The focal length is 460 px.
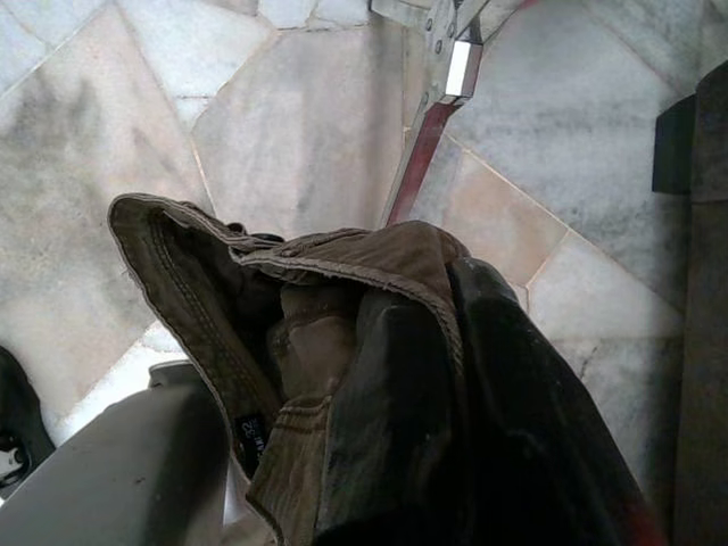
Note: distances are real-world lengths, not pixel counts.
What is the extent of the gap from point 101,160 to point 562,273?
0.659 metres

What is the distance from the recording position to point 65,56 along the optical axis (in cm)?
56.0

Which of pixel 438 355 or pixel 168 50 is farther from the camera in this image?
pixel 168 50

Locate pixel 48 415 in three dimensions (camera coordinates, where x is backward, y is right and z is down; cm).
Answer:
(-58.1, -39.9, 18.1)

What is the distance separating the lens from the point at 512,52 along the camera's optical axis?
654mm

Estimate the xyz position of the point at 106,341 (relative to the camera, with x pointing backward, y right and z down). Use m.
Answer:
(-0.589, -0.330, 0.089)

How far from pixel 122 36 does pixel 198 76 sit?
101 mm

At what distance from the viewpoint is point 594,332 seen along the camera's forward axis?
2.354ft

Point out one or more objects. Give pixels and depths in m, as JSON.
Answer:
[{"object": "marble floor", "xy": [286, 126], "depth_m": 0.605}]

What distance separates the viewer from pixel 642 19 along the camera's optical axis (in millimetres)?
692

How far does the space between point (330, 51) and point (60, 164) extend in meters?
0.370

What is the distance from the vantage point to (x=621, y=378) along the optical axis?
2.410 ft

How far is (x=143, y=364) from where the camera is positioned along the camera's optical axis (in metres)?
0.598

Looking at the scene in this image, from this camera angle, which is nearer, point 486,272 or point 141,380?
point 486,272

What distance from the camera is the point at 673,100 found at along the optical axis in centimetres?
71.5

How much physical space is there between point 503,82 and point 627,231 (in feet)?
0.993

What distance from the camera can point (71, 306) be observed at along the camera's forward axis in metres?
0.580

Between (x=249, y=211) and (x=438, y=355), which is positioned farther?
(x=249, y=211)
